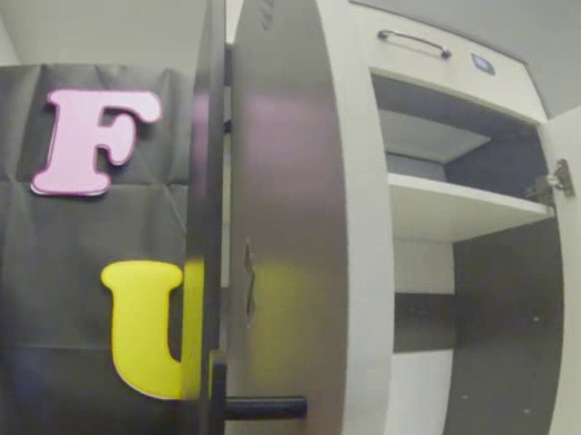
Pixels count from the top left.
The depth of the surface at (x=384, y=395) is 126mm.
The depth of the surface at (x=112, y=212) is 824mm.
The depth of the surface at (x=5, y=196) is 735mm.
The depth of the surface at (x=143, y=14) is 1855mm.
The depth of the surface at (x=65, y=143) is 848mm.
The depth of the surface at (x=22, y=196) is 752mm.
